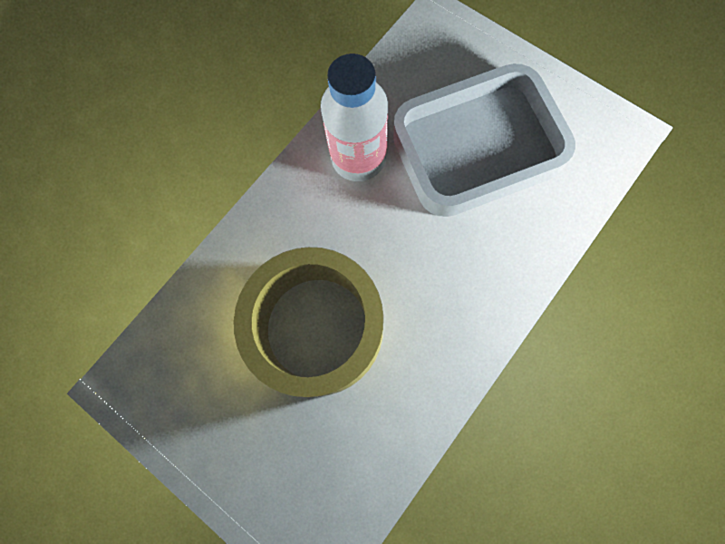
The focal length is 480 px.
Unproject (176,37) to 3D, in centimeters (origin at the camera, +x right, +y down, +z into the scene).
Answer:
(-36.8, -46.3, 94.0)

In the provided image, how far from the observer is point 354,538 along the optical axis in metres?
0.327

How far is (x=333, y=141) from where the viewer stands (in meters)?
0.343

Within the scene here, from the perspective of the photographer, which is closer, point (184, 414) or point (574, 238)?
point (184, 414)

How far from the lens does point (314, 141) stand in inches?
15.84

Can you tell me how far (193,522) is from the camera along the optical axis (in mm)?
722

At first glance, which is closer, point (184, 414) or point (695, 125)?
point (184, 414)

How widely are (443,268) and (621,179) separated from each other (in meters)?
0.164

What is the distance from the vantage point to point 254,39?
93.2 cm

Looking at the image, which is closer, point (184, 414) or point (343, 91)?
point (343, 91)

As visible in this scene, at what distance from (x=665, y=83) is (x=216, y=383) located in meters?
0.951

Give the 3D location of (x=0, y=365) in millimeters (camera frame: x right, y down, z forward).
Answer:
(-603, 156, 791)

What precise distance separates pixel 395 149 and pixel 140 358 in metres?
0.261

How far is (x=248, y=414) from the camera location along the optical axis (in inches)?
13.76

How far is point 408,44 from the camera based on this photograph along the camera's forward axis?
423 millimetres

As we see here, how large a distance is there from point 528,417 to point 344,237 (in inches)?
20.51

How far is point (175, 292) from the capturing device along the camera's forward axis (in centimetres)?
37.4
